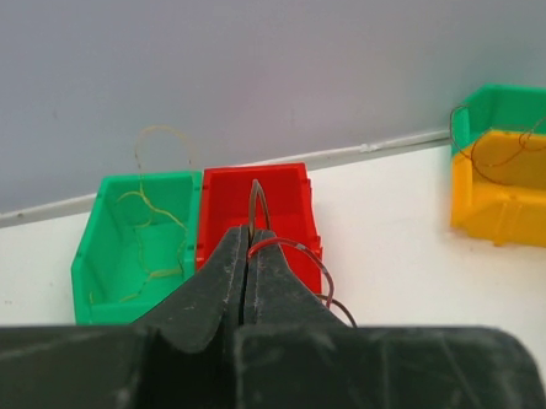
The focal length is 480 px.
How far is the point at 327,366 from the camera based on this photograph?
33mm

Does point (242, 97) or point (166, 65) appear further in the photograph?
point (242, 97)

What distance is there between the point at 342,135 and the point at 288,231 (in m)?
0.205

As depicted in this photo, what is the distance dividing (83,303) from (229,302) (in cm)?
42.4

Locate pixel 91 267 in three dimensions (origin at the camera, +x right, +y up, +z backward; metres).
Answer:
(-0.184, -0.063, -0.489)

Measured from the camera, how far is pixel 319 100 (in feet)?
2.156

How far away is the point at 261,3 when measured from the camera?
55.1 centimetres

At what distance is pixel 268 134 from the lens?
67.7cm

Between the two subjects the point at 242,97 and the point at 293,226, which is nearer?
the point at 293,226

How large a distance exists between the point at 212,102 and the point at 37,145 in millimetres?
231

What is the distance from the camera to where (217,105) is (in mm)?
629

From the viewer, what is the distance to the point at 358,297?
0.514m

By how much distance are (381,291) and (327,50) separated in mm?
309

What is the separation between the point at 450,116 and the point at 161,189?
44.6cm

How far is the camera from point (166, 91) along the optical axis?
0.601 m

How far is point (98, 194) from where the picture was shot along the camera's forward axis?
54.3 centimetres

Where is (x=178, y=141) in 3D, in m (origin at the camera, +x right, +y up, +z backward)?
(-0.128, 0.086, -0.654)

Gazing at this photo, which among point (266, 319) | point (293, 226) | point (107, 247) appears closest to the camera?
point (266, 319)

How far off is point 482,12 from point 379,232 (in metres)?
0.324

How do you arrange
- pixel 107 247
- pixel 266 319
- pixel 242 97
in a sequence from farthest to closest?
pixel 242 97
pixel 107 247
pixel 266 319

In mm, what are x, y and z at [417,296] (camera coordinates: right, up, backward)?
(152, -96, -509)

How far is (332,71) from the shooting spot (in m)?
0.632

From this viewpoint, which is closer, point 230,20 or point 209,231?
point 209,231
